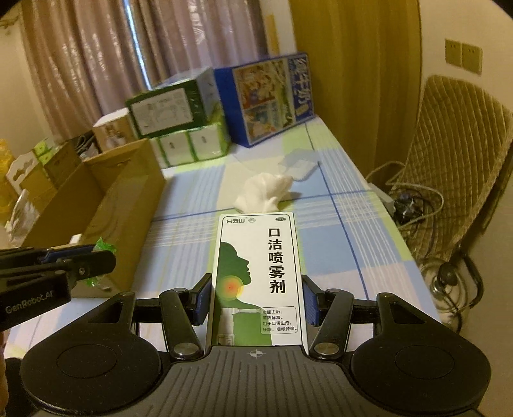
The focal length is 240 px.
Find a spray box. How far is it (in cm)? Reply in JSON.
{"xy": [257, 306], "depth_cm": 11.9}
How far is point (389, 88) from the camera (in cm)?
69.8
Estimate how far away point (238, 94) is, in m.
0.533
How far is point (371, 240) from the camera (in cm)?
34.9
